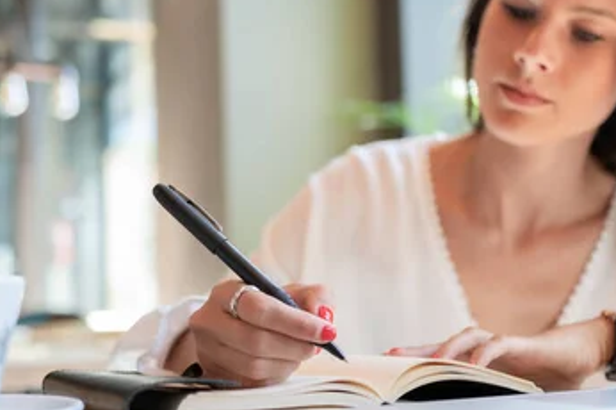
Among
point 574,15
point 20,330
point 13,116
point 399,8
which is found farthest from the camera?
point 13,116

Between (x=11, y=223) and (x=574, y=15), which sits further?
(x=11, y=223)

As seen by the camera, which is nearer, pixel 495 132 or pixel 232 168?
pixel 495 132

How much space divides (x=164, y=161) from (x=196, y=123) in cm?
85

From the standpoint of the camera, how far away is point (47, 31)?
22.1ft

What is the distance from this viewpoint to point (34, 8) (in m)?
6.40

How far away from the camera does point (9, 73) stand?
208 inches

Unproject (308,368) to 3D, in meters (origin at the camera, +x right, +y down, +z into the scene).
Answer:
(0.00, 0.16, 1.01)

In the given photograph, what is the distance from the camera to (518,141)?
1.47 meters

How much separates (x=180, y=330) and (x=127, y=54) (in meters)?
6.04

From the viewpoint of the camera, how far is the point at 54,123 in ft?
22.2

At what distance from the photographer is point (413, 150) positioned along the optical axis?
70.3 inches

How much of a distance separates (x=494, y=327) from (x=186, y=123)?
292 cm

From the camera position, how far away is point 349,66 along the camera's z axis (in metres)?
3.63

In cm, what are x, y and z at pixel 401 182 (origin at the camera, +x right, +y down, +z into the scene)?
(16, -4, 171)

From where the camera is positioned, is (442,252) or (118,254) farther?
(118,254)

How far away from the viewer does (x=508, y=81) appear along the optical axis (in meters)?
1.46

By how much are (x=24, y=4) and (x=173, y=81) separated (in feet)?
7.10

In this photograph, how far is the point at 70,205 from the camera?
6.99 meters

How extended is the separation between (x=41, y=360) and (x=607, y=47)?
1.06 metres

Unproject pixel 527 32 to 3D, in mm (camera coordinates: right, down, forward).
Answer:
(314, -245, 1469)

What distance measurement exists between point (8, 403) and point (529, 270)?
101 centimetres

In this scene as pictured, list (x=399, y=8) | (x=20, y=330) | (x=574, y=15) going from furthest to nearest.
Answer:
(x=399, y=8)
(x=20, y=330)
(x=574, y=15)
